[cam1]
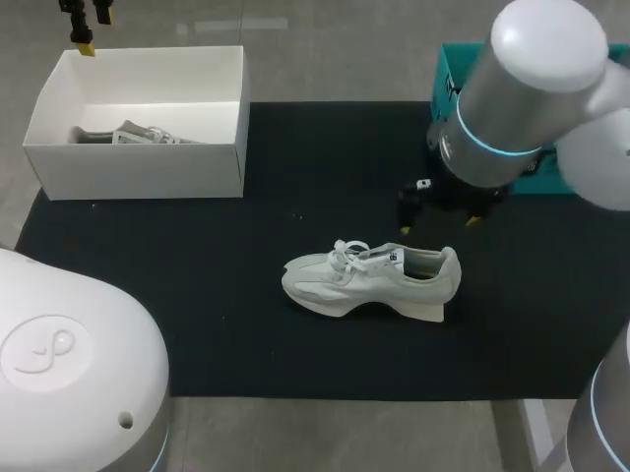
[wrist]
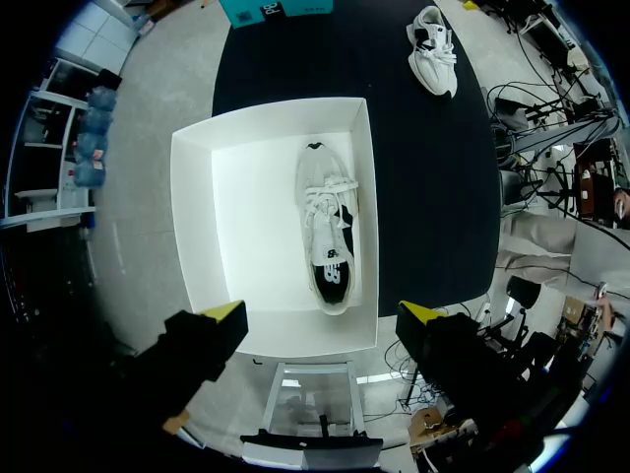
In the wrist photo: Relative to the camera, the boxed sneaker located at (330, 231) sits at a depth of thirty-two centimetres.
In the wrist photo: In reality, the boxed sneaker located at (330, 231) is eight centimetres wide.
